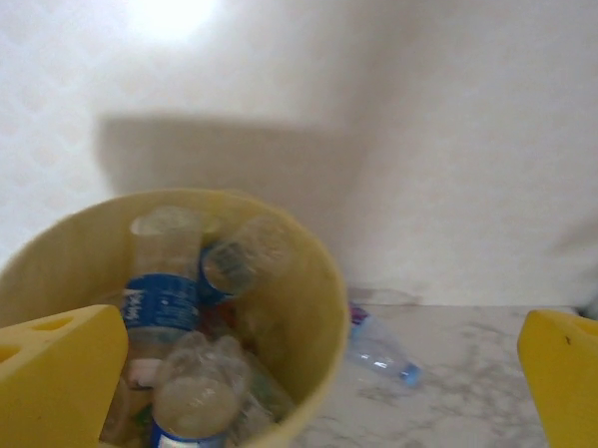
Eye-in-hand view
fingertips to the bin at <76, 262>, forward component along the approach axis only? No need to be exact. 21 cm.
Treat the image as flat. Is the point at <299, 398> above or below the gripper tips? Below.
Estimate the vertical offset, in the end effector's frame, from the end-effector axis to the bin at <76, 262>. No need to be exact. Down: 14 cm.
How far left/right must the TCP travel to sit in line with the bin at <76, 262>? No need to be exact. Left: 22 cm.
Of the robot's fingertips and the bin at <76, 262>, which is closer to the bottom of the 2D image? The robot's fingertips.
